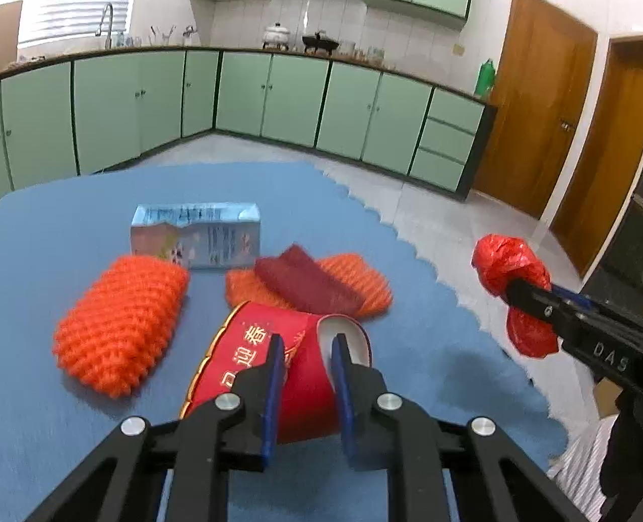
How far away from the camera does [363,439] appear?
0.07 metres

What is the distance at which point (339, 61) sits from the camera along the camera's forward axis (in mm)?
1848

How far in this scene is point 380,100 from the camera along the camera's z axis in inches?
75.30

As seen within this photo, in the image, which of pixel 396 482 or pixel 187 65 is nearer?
pixel 396 482

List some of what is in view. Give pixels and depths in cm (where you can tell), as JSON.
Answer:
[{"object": "blue cloth", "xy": [28, 240]}, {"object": "orange foam net", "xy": [120, 321]}, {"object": "light-blue milk carton", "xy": [195, 236], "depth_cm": 25.3}, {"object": "red paper cup", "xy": [245, 357]}]

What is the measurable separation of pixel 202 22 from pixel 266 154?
1716 millimetres

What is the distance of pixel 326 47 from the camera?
1982mm

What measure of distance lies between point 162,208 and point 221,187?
0.16 meters

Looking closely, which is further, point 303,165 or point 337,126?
point 337,126

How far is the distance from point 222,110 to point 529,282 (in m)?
2.67

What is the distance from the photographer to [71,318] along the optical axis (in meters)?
0.14

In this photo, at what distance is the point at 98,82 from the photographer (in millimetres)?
1127

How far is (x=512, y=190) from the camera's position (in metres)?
2.38

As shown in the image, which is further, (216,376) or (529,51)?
(529,51)

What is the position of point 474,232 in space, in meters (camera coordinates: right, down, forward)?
(0.939, -0.180, 1.732)

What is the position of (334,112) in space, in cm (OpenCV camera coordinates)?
(10.4, -107.5, 205.8)

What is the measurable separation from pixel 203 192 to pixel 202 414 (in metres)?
0.36

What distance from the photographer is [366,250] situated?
0.32 meters
